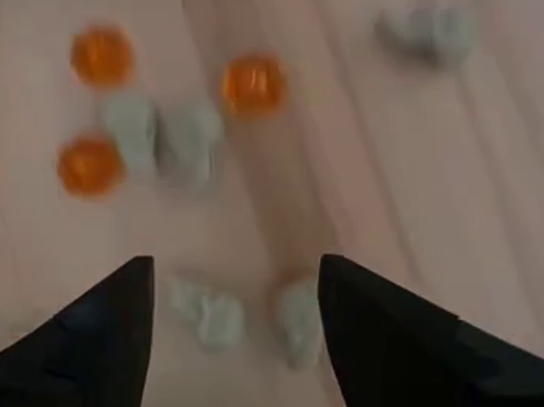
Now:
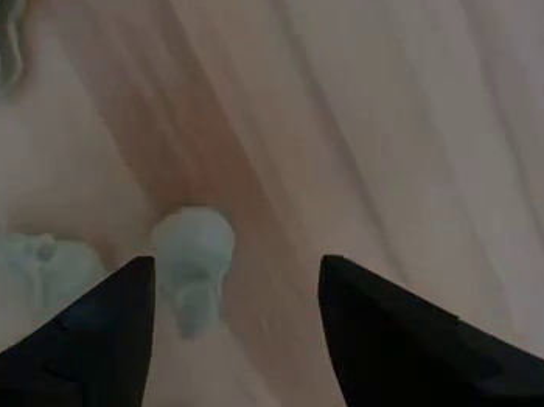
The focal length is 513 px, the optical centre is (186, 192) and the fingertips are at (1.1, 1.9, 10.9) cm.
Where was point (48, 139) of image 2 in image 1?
[221, 224]
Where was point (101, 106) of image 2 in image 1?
[255, 206]
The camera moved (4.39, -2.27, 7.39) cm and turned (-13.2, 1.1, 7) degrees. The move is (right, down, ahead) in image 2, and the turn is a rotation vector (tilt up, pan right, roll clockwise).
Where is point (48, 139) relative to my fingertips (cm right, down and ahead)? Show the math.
Match in image 1: (221, 224)
Lens distortion: small
Corrected for the turn = (221, 224) rotated by (13.2, -1.1, -7) degrees = (208, 101)
Parallax in x = 208 − 48 = 160 px
Pixels from centre = 208 − 186 = 22 px
Depth = (focal length × move right − pixels from centre × move ahead) ÷ parallax = (513 × 4.39 − 22 × 7.39) ÷ 160 = (2252.07 − 162.58) ÷ 160 = 2089.49 ÷ 160 = 13.1 cm
Right of the camera = (x − centre x) × depth ÷ focal length = (48 − 186) × 13.1 ÷ 513 = -3.5 cm
Down from the camera = (y − centre y) × depth ÷ focal length = (139 − 192) × 13.1 ÷ 513 = -1.4 cm
Offset = (right, down, depth) − fingertips = (-3.5, -1.4, 13.1) − (1.1, 1.9, 10.9) = (-4.6, -3.3, 2.2) cm
Would the fingertips close on that exact spot? no
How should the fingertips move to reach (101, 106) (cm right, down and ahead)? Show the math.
Match in image 1: (255, 206)
Lens distortion: small
Corrected for the turn = (255, 206) rotated by (13.2, -1.1, -7) degrees = (240, 79)
Parallax in x = 240 − 101 = 139 px
Pixels from centre = 240 − 186 = 54 px
Depth = (focal length × move right − pixels from centre × move ahead) ÷ parallax = (513 × 4.39 − 54 × 7.39) ÷ 139 = (2252.07 − 399.06) ÷ 139 = 1853.01 ÷ 139 = 13.3 cm
Right of the camera = (x − centre x) × depth ÷ focal length = (101 − 186) × 13.3 ÷ 513 = -2.2 cm
Down from the camera = (y − centre y) × depth ÷ focal length = (106 − 192) × 13.3 ÷ 513 = -2.2 cm
Offset = (right, down, depth) − fingertips = (-2.2, -2.2, 13.3) − (1.1, 1.9, 10.9) = (-3.3, -4.1, 2.4) cm
Would the fingertips close on that exact spot? no
